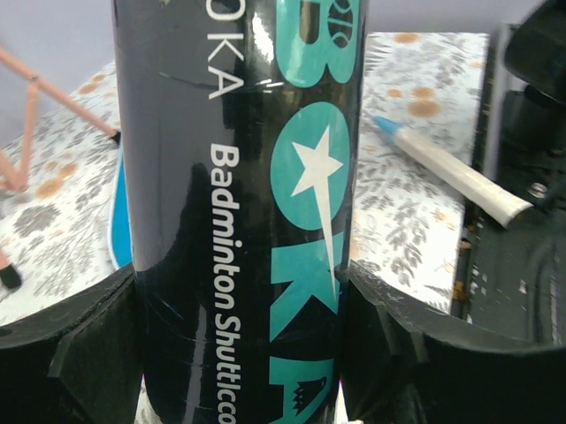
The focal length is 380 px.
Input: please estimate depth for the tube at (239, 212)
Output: About 8.2 centimetres.
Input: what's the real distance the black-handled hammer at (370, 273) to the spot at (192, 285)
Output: No black-handled hammer in view.
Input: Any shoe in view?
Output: No.
